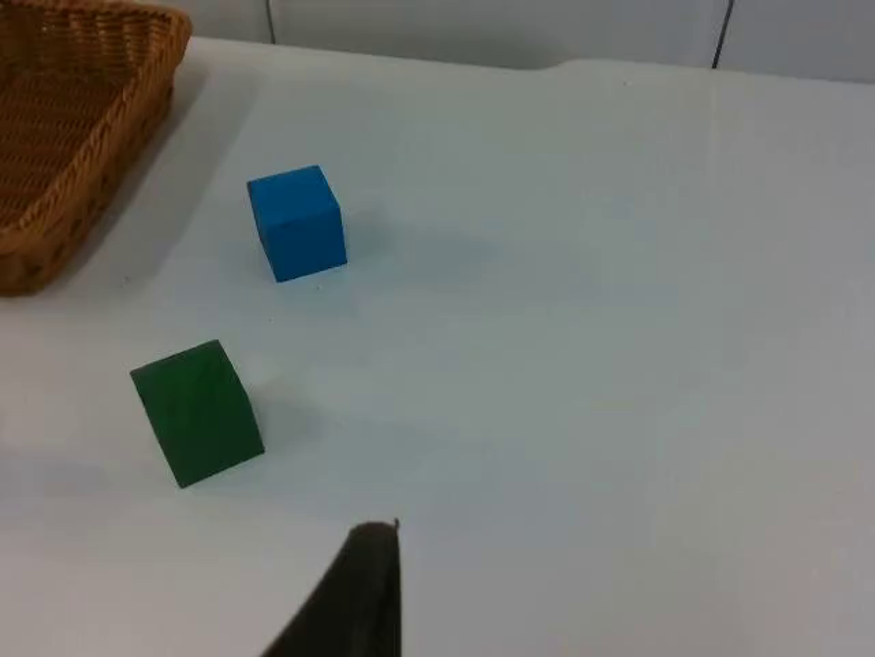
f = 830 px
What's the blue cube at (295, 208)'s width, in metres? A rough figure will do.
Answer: Roughly 0.05 m.
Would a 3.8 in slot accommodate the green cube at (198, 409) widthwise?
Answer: Yes
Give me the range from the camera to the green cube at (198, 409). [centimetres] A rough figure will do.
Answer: Approximately 43 cm.
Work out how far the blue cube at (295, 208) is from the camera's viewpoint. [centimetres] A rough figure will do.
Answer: It's about 53 cm away.
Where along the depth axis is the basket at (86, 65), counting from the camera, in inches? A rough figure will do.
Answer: Its depth is about 27 in.
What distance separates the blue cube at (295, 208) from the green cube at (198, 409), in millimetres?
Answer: 161 mm or so.
